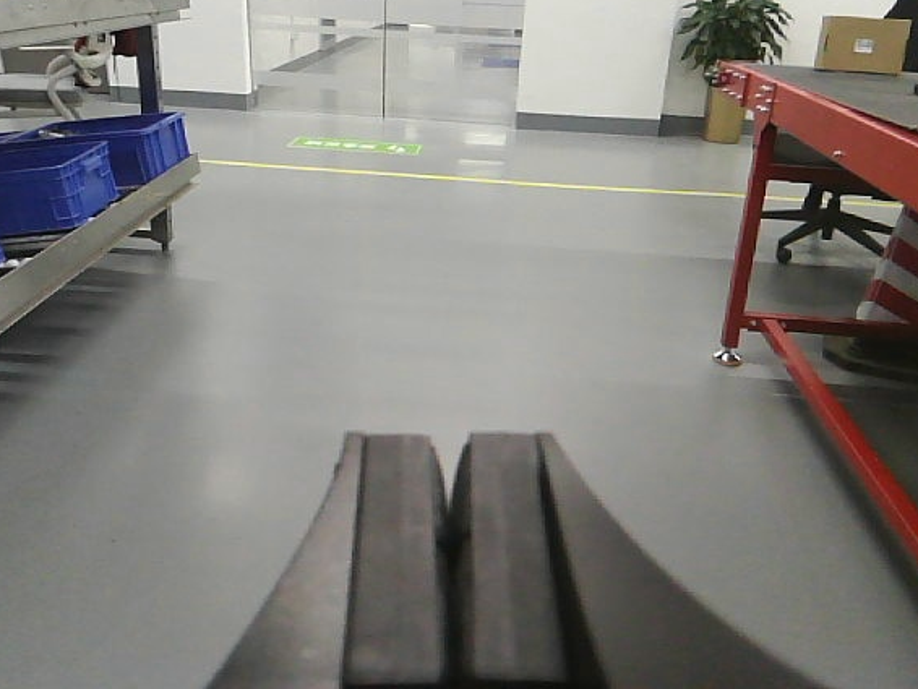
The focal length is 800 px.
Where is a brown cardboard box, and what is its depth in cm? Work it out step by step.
Position in the image: (858, 44)
Edges: (819, 42), (903, 47)
Apparent size = sqrt((903 - 819)^2 + (47 - 42)^2) = 84 px
True size: about 23.7 cm
Distance from the camera = focal length * true size / apparent size = 800 * 23.7 / 84 = 225.7 cm
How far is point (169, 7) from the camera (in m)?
2.444
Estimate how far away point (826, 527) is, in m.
1.604
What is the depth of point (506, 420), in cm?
190.9
